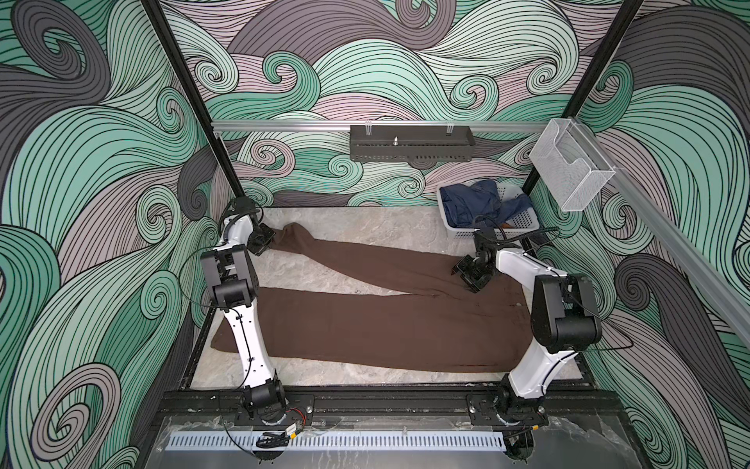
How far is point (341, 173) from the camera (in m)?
1.162
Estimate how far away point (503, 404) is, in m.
0.671
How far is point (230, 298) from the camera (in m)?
0.616
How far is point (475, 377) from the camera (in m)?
0.807
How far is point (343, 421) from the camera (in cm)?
73.4
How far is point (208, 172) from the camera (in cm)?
100.8
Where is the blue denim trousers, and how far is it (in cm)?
(477, 204), 114.8 cm
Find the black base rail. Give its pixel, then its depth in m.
(513, 402), 0.649 m
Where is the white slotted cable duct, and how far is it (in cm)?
(224, 439), 70.4 cm
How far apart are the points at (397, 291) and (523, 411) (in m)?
0.465
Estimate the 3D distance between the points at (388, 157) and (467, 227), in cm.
39.9
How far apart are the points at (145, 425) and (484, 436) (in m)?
0.849
